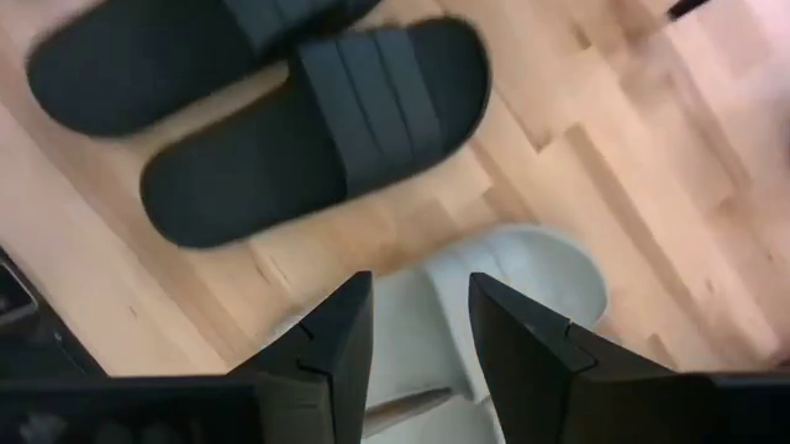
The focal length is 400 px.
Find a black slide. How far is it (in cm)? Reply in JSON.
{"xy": [374, 110], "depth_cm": 25.3}
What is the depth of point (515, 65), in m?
0.317
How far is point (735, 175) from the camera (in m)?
0.339
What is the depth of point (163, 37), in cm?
26.6
